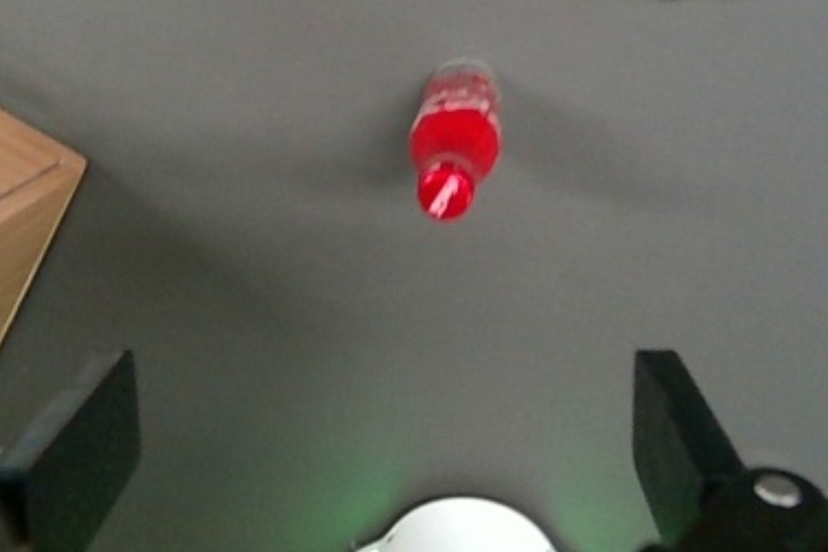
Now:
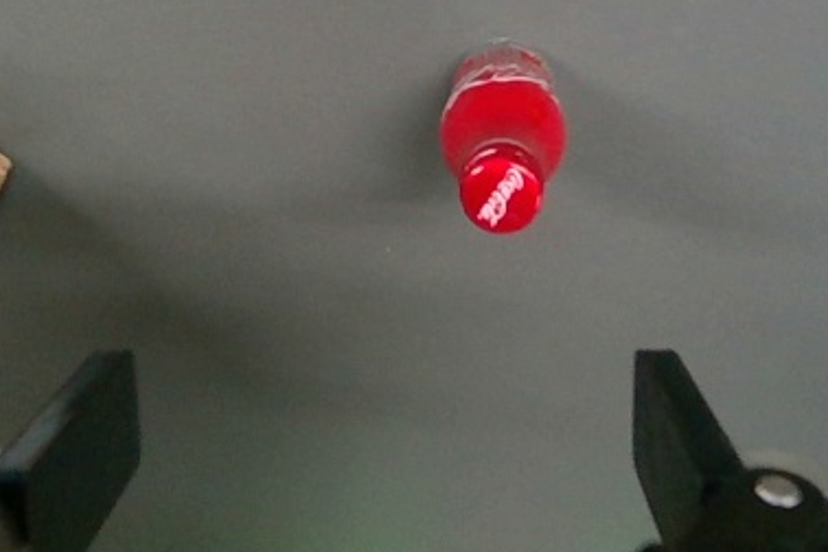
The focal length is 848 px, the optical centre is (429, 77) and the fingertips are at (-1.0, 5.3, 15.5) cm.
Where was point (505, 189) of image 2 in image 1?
[447, 191]
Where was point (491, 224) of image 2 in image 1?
[438, 215]
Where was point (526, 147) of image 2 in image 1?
[464, 161]
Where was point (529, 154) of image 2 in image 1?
[465, 166]
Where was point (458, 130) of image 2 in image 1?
[419, 145]
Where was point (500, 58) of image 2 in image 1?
[455, 82]
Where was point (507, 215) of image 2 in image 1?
[448, 209]
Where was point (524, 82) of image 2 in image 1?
[467, 109]
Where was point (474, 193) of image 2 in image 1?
[426, 194]
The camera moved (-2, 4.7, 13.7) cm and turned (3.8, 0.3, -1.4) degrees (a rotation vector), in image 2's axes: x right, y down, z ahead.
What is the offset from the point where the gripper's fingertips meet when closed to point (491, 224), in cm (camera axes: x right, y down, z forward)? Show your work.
In image 1: (438, 215)
Lens distortion: small
With the camera's turn undone = (438, 215) rotated by (-3.8, -0.3, 1.4) degrees = (430, 274)
Shift in x = 430 − 491 = -61 px
Pixels from centre = 430 − 429 = 1 px
Depth = (focal length × move right − pixels from centre × move ahead) ÷ shift = (848 × (-2) − 1 × 13.7) ÷ (-61) = (-1696 − 13.7) ÷ (-61) = -1709.7 ÷ (-61) = 28.0 cm
Right of the camera = (x − centre x) × depth ÷ focal length = (491 − 429) × 28.0 ÷ 848 = 2.0 cm
Down from the camera = (y − centre y) × depth ÷ focal length = (224 − 77) × 28.0 ÷ 848 = 4.9 cm
From the fingertips = (right, down, depth) − fingertips = (2.0, 4.9, 28.0) − (-1.0, 5.3, 15.5) = (3.0, -0.4, 12.5) cm
Would the fingertips close on that exact spot? no
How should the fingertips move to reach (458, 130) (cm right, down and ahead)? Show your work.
In image 1: (419, 145)
Lens distortion: small
With the camera's turn undone = (419, 145) rotated by (-3.8, -0.3, 1.4) degrees = (412, 202)
Shift in y = 202 − 130 = 72 px
Pixels from centre = 202 − 77 = 125 px
Depth = (focal length × move down − pixels from centre × move ahead) ÷ shift = (848 × 4.7 − 125 × 13.7) ÷ 72 = (3985.6 − 1712.5) ÷ 72 = 2273.1 ÷ 72 = 31.6 cm
Right of the camera = (x − centre x) × depth ÷ focal length = (458 − 429) × 31.6 ÷ 848 = 1.1 cm
Down from the camera = (y − centre y) × depth ÷ focal length = (130 − 77) × 31.6 ÷ 848 = 2.0 cm
From the fingertips = (right, down, depth) − fingertips = (1.1, 2.0, 31.6) − (-1.0, 5.3, 15.5) = (2.1, -3.3, 16.1) cm
Would the fingertips close on that exact spot? no
